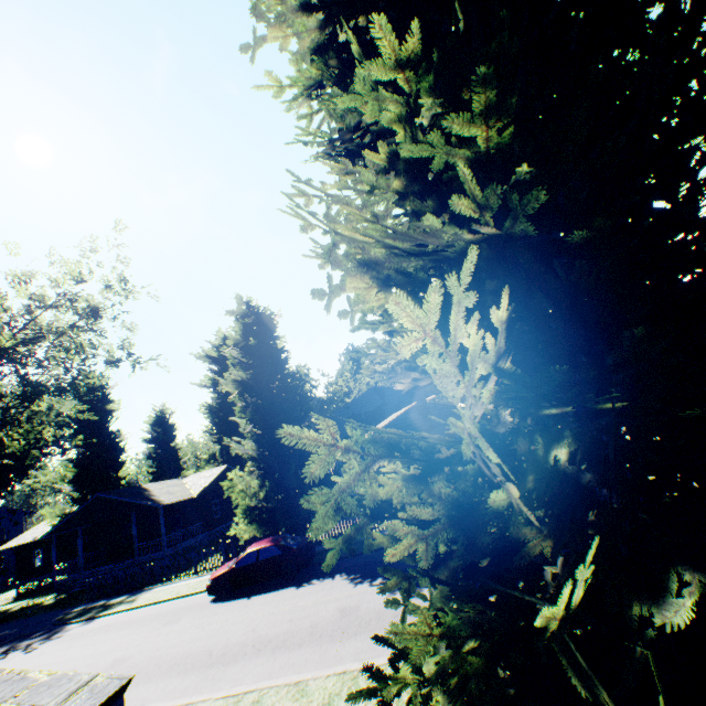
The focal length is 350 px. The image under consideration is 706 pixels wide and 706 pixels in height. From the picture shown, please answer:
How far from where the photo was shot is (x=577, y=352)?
3.76 m

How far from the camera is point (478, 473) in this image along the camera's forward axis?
312 centimetres

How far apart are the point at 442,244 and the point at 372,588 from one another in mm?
12448

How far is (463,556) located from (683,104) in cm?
456

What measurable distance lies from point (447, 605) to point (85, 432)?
45.0 meters

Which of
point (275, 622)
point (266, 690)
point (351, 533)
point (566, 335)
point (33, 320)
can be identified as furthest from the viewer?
point (33, 320)

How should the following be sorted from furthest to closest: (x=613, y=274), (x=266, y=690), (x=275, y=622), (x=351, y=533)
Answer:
(x=275, y=622) > (x=266, y=690) > (x=351, y=533) > (x=613, y=274)

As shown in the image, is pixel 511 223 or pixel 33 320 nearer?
pixel 511 223

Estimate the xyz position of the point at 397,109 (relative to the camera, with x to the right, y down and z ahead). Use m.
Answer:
(0.47, -2.56, 3.72)

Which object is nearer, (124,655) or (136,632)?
(124,655)

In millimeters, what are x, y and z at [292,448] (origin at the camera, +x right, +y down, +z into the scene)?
(-3590, 5698, 21078)

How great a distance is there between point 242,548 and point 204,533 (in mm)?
11823

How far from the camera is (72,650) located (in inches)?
552

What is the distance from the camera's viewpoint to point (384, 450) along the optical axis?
10.5 feet

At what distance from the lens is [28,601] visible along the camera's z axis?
2789 cm

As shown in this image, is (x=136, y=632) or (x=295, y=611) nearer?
(x=295, y=611)

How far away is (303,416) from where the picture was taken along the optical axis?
889 inches

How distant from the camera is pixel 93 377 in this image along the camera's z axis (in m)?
14.2

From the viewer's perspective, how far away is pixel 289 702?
23.4ft

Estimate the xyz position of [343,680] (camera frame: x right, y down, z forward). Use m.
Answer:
(-0.20, 6.82, 7.36)

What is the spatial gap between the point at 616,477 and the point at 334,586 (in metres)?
13.2

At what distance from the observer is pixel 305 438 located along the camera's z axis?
2.92 metres

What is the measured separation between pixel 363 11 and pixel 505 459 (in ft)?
20.1
